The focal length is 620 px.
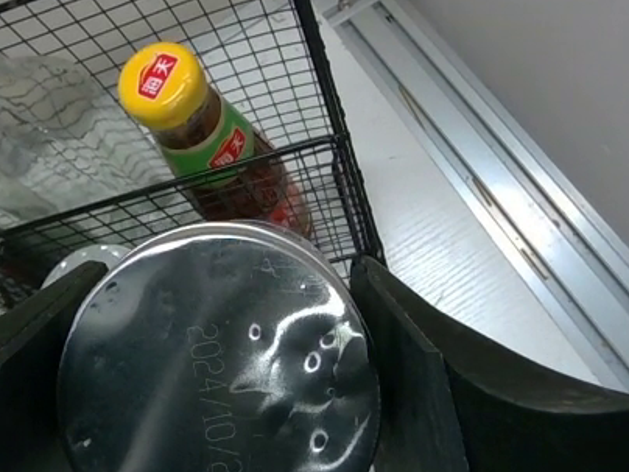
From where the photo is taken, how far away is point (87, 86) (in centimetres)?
23.1

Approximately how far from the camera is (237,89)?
1.575 ft

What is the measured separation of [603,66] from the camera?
1.199ft

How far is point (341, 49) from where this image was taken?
488mm

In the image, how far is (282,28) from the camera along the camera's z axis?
0.495 metres

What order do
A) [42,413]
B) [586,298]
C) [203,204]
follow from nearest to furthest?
[42,413], [203,204], [586,298]

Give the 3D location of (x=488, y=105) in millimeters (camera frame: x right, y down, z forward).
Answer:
(127, -97, 463)

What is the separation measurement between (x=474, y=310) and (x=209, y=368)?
1.044 feet

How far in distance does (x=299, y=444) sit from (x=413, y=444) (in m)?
0.019

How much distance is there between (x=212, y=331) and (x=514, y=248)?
346 millimetres

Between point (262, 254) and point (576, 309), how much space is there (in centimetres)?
34.5

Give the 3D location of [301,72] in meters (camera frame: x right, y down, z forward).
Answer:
(-0.011, -0.129, 0.480)

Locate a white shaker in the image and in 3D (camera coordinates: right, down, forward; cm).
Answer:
[218, 407], at (-1.7, 2.9, 10.7)

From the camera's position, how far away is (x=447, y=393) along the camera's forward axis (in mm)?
83

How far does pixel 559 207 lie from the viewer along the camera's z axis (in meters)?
0.428

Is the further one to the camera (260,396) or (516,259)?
(516,259)

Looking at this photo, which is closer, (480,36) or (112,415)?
(112,415)

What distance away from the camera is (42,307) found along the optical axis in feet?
0.355
